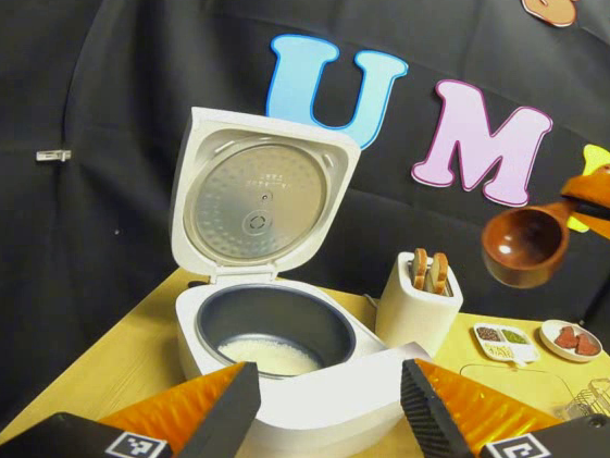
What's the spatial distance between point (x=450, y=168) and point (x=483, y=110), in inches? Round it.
7 inches
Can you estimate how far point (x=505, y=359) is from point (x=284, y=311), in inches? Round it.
19 inches
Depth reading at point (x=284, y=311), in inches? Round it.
20 inches
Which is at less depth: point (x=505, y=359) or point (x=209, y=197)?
Point (x=209, y=197)
